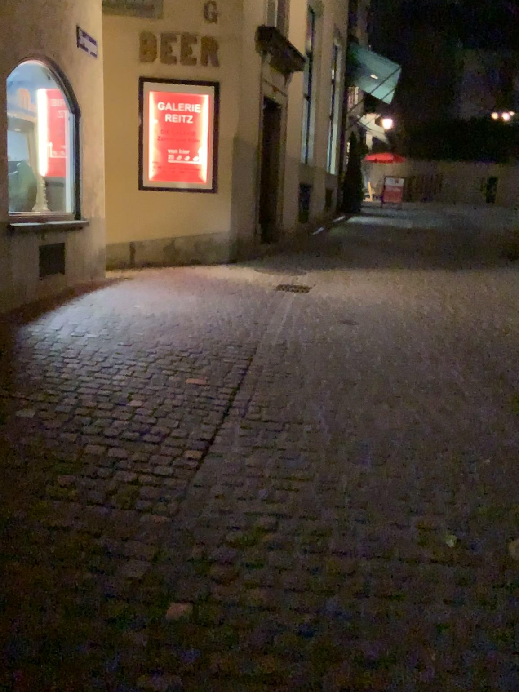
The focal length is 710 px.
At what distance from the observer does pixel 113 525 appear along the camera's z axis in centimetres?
260

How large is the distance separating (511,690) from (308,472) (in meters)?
1.40

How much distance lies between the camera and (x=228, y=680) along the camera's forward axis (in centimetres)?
186

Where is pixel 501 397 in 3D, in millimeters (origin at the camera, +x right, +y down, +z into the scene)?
(1416, 301, 4185)

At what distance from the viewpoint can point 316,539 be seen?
257cm

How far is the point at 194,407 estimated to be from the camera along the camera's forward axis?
3831 millimetres

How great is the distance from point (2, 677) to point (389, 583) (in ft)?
3.84

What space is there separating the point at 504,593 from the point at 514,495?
0.73m

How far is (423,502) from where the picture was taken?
286 centimetres

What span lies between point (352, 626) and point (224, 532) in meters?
0.66

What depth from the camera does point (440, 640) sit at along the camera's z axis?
2.04 metres

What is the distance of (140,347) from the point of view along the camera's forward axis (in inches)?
192

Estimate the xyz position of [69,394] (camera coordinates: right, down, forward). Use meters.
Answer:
(-1.03, 0.26, 3.86)

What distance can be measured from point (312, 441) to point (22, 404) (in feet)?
4.90

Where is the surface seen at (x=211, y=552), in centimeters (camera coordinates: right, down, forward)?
(-16, 71, 247)

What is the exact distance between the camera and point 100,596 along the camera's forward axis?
2197 millimetres

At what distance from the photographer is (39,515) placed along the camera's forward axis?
8.44 ft
